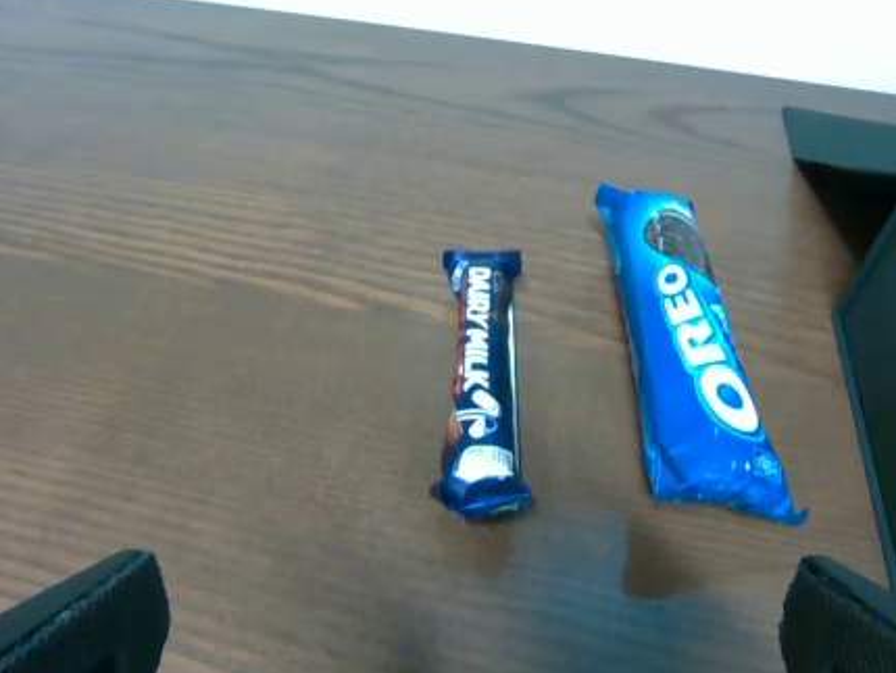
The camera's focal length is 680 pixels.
<question>Is the blue snack bar located at 711,459 right of the gripper or left of it?</question>
<answer>right</answer>
<question>If the gripper moves 20 centimeters in the direction it points, is it still short of the blue snack bar located at 711,459, or not?</question>
<answer>No.</answer>
